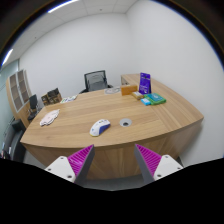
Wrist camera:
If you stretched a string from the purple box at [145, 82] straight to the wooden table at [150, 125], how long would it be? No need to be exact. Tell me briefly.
0.41 m or so.
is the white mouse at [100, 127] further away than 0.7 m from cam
Nope.
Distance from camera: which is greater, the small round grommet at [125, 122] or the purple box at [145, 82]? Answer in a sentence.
The purple box is the more distant one.
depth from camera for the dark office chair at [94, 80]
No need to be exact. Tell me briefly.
Approximately 1.49 m.
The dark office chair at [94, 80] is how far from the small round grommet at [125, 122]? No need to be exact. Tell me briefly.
1.26 m or so.
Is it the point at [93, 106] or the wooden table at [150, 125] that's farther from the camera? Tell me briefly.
Farther: the point at [93, 106]
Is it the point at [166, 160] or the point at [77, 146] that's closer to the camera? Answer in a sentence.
That's the point at [166, 160].
